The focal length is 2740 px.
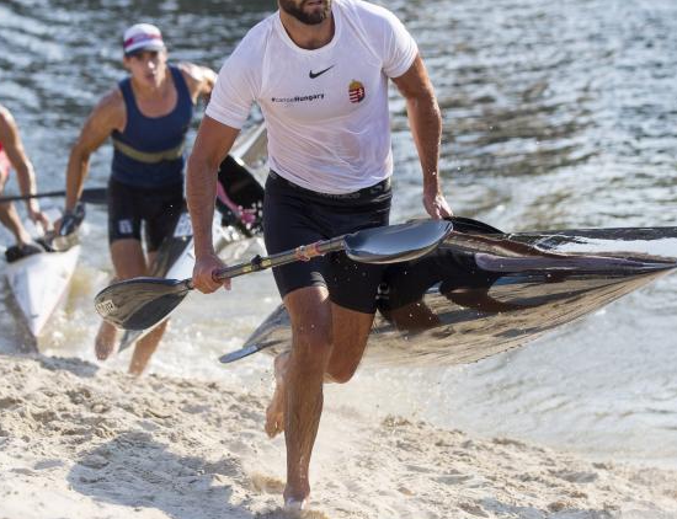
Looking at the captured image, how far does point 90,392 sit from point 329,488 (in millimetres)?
2449

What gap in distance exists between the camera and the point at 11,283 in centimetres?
2026

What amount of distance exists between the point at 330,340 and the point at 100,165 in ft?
50.3

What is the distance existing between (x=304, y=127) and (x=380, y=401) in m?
4.97

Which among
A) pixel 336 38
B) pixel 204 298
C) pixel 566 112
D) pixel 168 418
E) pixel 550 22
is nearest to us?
pixel 336 38

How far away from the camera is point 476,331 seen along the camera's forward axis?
43.8ft

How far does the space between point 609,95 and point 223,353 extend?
11.2m

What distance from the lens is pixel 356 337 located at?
40.3ft

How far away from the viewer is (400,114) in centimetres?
2841

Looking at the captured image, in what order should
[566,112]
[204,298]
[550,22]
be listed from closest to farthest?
[204,298], [566,112], [550,22]

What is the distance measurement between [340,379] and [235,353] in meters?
1.50

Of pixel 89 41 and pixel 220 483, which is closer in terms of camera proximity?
pixel 220 483

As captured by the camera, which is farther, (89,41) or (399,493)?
(89,41)

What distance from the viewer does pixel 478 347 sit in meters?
13.7

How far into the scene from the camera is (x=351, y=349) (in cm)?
1232

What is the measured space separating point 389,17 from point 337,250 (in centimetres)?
98

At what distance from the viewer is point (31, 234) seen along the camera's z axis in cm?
2245

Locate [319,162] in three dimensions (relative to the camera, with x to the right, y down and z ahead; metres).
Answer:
(-0.08, -0.41, 11.49)

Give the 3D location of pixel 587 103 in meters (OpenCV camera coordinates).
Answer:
(2.55, -1.59, 28.10)

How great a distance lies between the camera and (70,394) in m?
14.2

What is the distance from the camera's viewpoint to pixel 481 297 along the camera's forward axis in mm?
12935

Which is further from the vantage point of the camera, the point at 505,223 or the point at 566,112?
the point at 566,112

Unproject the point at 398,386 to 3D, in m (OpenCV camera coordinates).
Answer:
(0.36, 0.77, 16.56)
